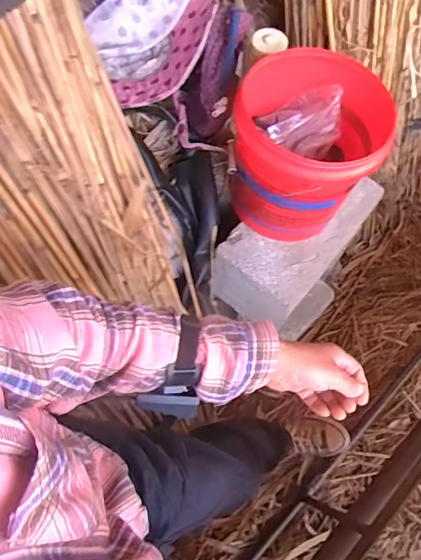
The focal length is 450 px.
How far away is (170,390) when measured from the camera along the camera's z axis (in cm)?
47.7

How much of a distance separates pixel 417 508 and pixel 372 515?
0.393 meters

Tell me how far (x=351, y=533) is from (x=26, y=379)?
2.939 ft

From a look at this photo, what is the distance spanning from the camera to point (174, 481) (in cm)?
61.7

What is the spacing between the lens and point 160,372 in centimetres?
44.1

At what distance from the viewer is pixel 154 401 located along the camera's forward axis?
478 millimetres

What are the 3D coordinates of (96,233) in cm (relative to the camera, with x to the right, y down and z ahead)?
(-16.5, -6.6, 64.8)

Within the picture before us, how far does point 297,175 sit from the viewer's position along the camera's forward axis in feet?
2.376

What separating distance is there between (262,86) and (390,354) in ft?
3.167

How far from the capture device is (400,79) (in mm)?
1079

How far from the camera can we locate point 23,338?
28.7 centimetres

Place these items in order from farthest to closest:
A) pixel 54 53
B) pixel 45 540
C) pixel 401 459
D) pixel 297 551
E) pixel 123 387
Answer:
pixel 297 551 → pixel 401 459 → pixel 54 53 → pixel 123 387 → pixel 45 540

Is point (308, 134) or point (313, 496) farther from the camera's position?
point (313, 496)

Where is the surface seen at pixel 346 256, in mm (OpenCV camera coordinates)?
(454, -79, 1500)

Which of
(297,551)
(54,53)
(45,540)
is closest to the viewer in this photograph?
(45,540)

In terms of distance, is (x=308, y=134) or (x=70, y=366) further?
(x=308, y=134)

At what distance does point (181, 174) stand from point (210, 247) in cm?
17.3

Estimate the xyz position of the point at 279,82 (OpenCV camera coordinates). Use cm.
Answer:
(12.5, -36.2, 82.2)

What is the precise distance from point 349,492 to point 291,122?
997mm

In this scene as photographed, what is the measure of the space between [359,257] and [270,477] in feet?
2.471

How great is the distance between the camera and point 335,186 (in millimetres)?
743

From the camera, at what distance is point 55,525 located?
10.39 inches

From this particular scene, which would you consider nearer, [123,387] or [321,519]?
[123,387]
